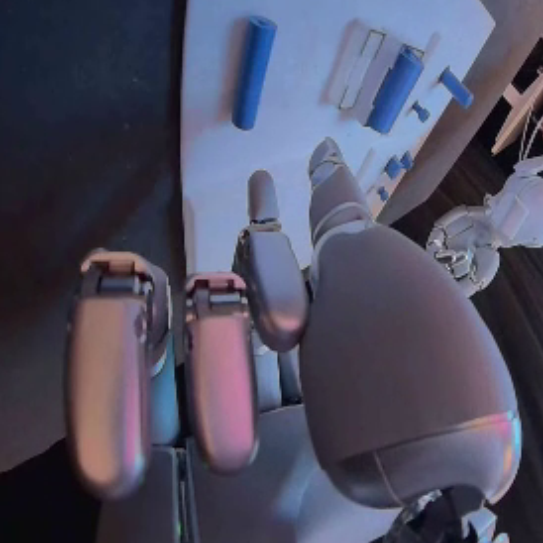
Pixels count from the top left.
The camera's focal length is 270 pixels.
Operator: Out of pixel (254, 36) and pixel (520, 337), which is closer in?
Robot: pixel (254, 36)
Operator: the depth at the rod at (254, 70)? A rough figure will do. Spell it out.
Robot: one hundred sixteen millimetres
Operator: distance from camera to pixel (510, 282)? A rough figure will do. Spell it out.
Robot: one thousand one hundred seventy-five millimetres
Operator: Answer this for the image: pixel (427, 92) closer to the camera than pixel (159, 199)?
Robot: no
